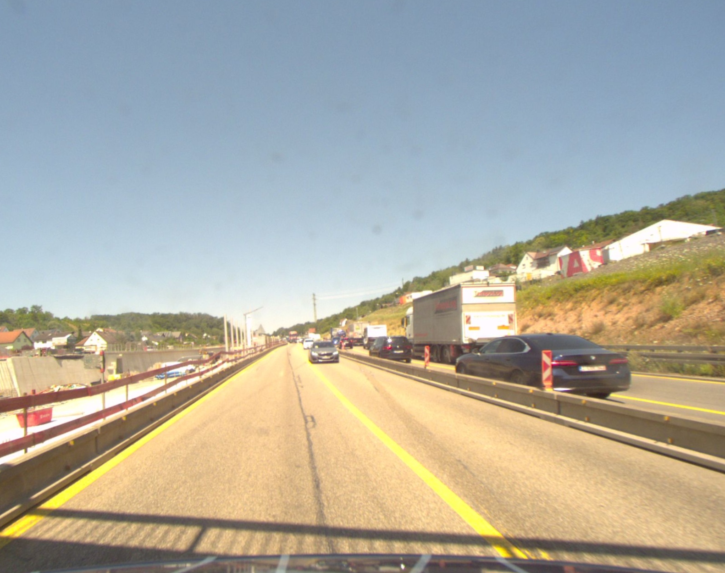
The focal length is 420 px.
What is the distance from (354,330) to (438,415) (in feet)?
180

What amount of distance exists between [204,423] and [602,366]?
769 cm

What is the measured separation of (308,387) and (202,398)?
3.92 m

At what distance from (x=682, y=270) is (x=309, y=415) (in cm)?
2425

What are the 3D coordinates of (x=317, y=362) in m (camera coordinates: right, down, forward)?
(-3.30, 5.19, 28.30)

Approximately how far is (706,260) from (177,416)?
87.9 feet

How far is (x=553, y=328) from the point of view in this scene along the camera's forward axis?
30.6 metres

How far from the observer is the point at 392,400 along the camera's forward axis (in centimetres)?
1090

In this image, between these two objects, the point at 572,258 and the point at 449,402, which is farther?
the point at 572,258

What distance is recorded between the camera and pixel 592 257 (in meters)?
49.8

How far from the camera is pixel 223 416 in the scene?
8.80 meters

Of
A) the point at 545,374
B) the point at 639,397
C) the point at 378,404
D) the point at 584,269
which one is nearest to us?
the point at 545,374

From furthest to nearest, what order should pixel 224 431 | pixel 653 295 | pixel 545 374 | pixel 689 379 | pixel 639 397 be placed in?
pixel 653 295, pixel 689 379, pixel 639 397, pixel 545 374, pixel 224 431

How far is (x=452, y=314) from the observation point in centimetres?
2171

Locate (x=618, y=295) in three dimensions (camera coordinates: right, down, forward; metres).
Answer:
(14.55, 0.79, 28.02)

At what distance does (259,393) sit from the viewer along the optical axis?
12577mm

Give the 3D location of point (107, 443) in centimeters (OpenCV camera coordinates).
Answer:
(-364, 220, 514)

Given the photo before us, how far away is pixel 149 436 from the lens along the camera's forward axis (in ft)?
21.7

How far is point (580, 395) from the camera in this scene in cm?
802

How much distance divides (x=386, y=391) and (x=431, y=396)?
5.75 ft

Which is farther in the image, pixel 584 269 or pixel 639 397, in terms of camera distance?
pixel 584 269

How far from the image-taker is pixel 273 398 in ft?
37.7

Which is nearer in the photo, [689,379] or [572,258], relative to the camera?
[689,379]
